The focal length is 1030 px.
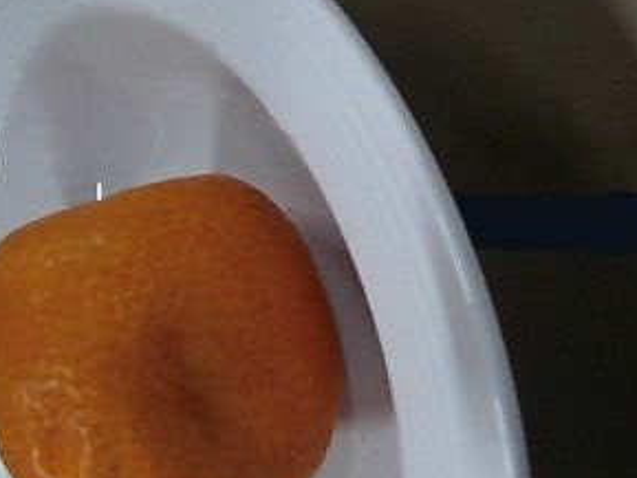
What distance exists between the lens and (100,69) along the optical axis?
9.39 inches

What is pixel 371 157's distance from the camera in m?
0.158

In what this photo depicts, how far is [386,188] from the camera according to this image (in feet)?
0.514

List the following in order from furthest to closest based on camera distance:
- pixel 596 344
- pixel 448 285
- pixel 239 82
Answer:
pixel 239 82, pixel 596 344, pixel 448 285

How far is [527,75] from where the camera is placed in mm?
173

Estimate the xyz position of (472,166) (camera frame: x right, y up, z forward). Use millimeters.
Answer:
(28, 13, 186)

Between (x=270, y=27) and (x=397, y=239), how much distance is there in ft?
0.141

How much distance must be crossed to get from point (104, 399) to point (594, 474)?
0.084 m

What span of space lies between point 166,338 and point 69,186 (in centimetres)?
11.1

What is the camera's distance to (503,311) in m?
0.188

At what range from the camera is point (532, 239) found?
0.180 meters

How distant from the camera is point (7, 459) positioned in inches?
7.70

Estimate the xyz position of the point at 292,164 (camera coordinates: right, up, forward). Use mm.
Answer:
(-6, 16, 213)

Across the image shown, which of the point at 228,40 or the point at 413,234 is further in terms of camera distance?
the point at 228,40

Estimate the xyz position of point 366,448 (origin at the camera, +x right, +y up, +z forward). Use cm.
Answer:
(1.0, -4.3, 22.0)

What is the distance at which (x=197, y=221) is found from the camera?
186mm

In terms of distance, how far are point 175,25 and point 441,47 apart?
0.174 ft

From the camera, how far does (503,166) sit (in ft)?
0.594

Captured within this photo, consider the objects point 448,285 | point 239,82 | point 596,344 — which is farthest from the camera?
point 239,82

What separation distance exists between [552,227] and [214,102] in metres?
0.081

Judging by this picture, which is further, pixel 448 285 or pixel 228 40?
pixel 228 40

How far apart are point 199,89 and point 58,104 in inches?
2.18

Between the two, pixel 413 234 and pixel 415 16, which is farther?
pixel 415 16
